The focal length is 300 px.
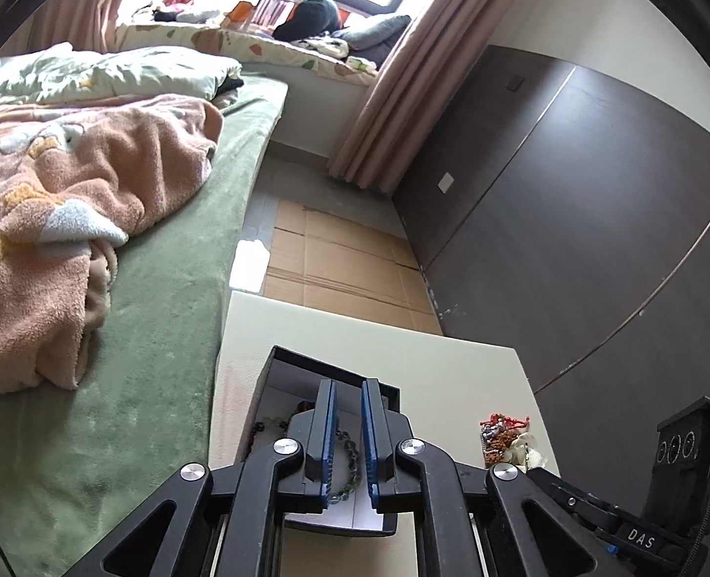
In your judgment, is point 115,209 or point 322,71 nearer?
point 115,209

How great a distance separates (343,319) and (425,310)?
912 mm

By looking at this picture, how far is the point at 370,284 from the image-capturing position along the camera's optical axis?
1.150m

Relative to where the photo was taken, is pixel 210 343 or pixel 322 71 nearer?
pixel 210 343

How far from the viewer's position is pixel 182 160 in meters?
0.323

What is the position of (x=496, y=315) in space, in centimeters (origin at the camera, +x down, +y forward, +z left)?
(8.2, 91.4, -46.4)

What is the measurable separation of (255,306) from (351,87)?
4.909 feet

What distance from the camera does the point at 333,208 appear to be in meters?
1.432

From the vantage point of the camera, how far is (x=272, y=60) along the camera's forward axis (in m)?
1.160

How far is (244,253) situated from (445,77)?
4.230 feet

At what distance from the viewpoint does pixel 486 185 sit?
42.52 inches

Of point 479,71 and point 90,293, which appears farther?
point 479,71

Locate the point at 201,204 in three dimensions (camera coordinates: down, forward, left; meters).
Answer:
(-0.116, 0.358, 0.204)

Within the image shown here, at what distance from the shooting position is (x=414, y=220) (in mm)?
1529

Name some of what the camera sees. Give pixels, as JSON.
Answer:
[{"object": "open black box", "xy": [266, 381]}, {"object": "dark beaded bracelet", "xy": [350, 464]}]

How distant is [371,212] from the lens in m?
1.580

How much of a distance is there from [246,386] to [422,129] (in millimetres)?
1585

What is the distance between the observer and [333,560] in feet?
0.505
